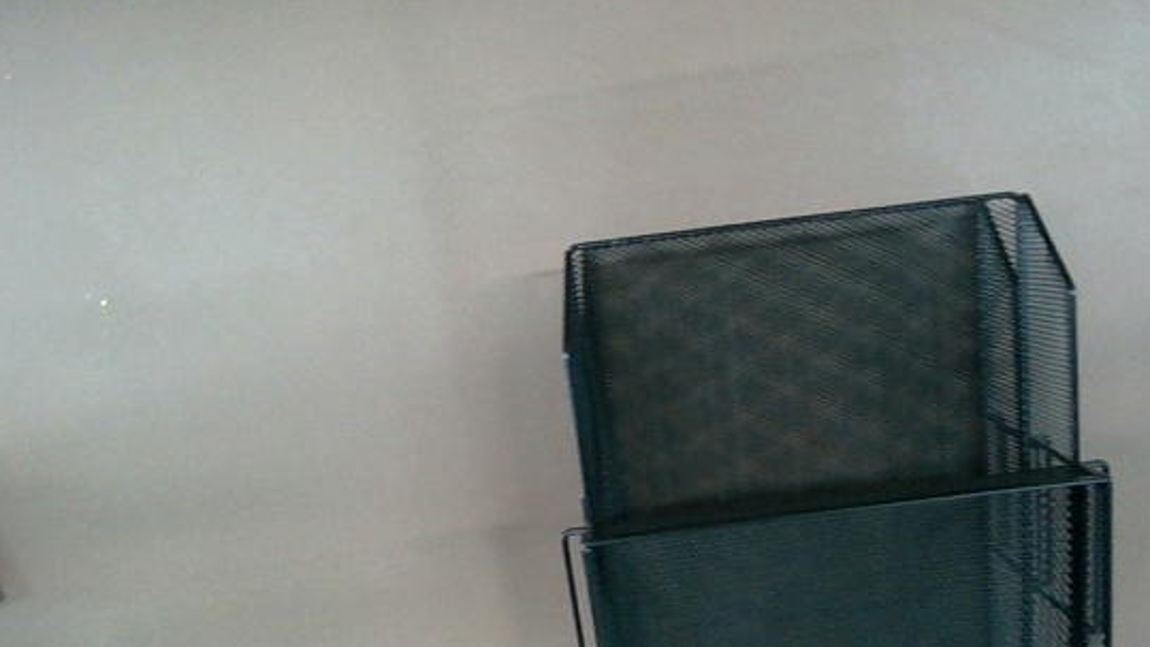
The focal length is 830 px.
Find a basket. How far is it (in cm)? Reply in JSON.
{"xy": [818, 569], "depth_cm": 54.2}
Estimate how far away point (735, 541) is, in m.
0.540
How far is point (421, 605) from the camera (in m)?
0.555
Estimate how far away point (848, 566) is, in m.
0.542
